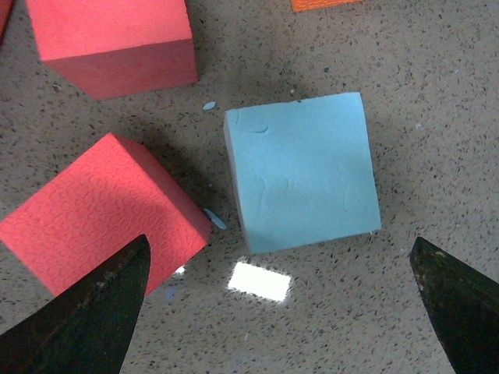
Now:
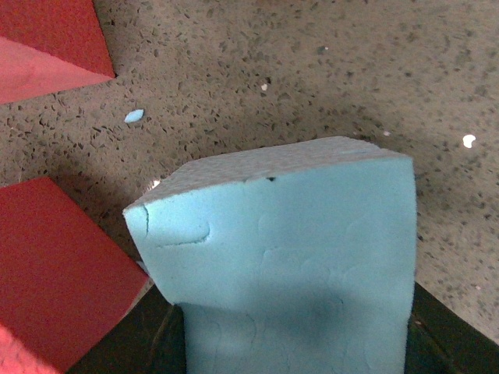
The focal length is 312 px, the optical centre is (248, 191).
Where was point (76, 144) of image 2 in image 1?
[167, 124]
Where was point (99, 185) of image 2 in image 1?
[180, 153]
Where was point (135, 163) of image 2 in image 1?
[206, 137]
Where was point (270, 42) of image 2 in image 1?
[295, 64]
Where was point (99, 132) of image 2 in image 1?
[183, 116]
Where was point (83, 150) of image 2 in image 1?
[171, 128]
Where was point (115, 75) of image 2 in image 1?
[198, 80]
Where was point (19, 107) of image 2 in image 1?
[130, 99]
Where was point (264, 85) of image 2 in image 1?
[292, 89]
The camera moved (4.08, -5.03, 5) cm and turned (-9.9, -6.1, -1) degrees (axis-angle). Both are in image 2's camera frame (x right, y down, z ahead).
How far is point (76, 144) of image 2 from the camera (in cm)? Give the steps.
Same point in image 1: (167, 124)
Lens distortion: small
Corrected for the turn = (167, 124) rotated by (9.9, 6.1, 1) degrees = (200, 66)
Disparity in x = 200 − 76 = 124 px
Pixels from centre = 200 − 248 = -48 px
Depth = (focal length × move right − pixels from centre × move ahead) / disparity = (312 × 4.08 − (-48) × 5) / 124 = (1272.96 − (-240)) / 124 = 1512.96 / 124 = 12.2 cm
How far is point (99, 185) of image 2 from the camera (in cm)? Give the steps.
Same point in image 1: (180, 153)
Lens distortion: small
Corrected for the turn = (180, 153) rotated by (9.9, 6.1, 1) degrees = (214, 97)
Disparity in x = 214 − 99 = 115 px
Pixels from centre = 214 − 248 = -34 px
Depth = (focal length × move right − pixels from centre × move ahead) / disparity = (312 × 4.08 − (-34) × 5) / 115 = (1272.96 − (-170)) / 115 = 1442.96 / 115 = 12.5 cm
